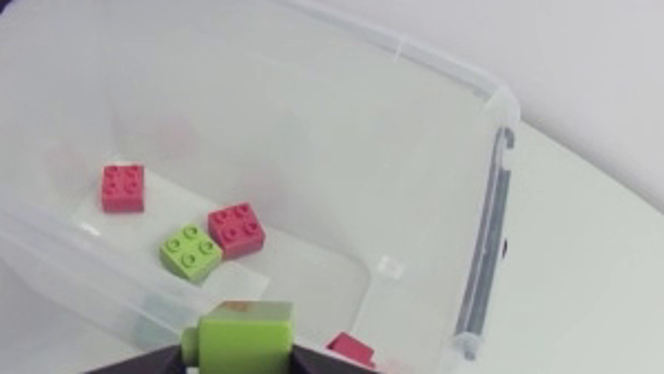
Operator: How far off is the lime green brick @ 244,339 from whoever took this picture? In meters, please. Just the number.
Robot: 0.093
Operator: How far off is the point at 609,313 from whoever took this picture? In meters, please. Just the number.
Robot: 0.405
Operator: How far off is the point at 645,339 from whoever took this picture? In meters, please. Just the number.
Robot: 0.396
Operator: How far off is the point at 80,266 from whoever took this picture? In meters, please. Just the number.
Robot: 0.152
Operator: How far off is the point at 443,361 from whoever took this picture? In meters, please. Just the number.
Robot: 0.162
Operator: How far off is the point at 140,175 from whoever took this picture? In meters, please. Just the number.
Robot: 0.358
